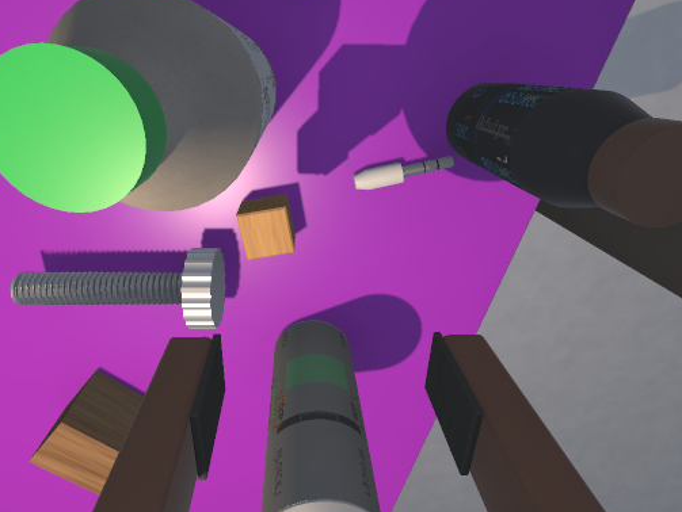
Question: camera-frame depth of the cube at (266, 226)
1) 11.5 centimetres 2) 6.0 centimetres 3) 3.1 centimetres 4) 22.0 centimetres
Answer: 4) 22.0 centimetres

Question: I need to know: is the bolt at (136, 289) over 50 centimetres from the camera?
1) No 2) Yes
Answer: 1) No

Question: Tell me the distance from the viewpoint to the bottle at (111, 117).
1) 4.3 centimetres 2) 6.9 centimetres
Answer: 2) 6.9 centimetres

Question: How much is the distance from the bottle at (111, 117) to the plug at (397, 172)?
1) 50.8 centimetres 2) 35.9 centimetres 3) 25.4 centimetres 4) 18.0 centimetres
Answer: 4) 18.0 centimetres

